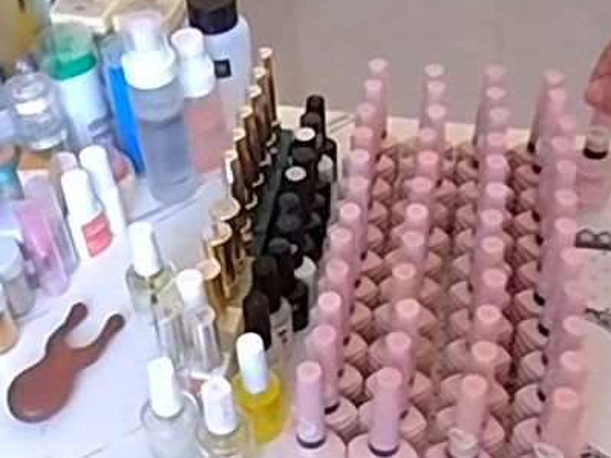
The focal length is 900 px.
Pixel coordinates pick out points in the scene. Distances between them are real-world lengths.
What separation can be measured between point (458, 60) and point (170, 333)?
5.841ft

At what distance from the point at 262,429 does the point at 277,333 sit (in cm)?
5.9

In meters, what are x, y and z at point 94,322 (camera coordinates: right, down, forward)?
(-0.136, 0.060, 0.568)

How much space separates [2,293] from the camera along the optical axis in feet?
1.789

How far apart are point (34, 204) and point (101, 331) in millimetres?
90

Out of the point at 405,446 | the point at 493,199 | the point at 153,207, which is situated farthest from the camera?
the point at 153,207

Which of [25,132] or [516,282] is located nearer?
[516,282]

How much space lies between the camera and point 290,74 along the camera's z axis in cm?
260.6

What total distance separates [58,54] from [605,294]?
40.4 cm

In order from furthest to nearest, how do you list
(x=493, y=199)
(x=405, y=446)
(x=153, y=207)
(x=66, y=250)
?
(x=153, y=207)
(x=66, y=250)
(x=493, y=199)
(x=405, y=446)

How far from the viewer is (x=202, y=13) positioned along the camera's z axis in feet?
2.086

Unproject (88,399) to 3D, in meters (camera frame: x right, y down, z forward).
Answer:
(-0.131, 0.102, 0.531)

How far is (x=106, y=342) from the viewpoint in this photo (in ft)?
1.826

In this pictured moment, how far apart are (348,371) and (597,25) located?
1.873 m

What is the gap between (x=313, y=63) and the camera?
2.555 meters

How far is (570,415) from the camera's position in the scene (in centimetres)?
41.0

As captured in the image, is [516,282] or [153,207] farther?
[153,207]

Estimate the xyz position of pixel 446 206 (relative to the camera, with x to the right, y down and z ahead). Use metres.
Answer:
(0.092, -0.014, 0.595)

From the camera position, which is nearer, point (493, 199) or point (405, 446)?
point (405, 446)

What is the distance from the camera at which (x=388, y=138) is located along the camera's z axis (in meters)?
0.646

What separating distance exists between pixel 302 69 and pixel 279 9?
0.572 ft

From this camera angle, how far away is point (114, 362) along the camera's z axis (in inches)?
21.52

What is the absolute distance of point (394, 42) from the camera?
7.856 feet
